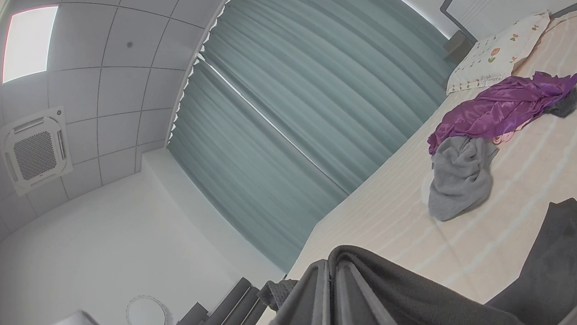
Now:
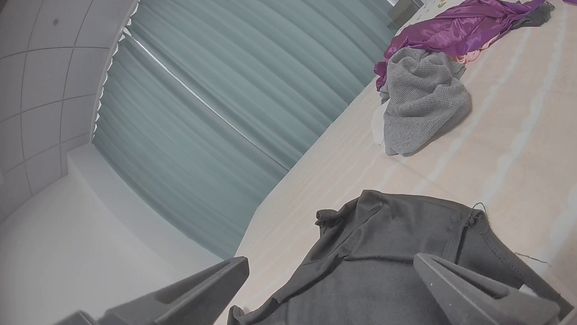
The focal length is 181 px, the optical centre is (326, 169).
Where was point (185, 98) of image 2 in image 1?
[258, 122]
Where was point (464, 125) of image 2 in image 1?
[480, 210]
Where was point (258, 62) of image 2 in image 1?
[324, 96]
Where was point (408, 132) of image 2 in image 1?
[443, 206]
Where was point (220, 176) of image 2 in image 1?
[284, 192]
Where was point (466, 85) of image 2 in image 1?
[492, 171]
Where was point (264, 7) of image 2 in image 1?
[327, 44]
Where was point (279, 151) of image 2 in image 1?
[340, 175]
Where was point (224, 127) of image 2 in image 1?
[292, 150]
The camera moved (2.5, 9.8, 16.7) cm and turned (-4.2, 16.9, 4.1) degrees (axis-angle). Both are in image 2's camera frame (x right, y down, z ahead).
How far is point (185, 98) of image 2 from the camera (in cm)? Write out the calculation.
Match in image 1: (258, 122)
Lens distortion: too large to triangulate
Depth by eye ≈ 133.0 cm
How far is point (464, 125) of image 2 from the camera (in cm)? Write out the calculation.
Match in image 1: (480, 210)
Lens distortion: too large to triangulate
Depth by eye ≈ 20.9 cm
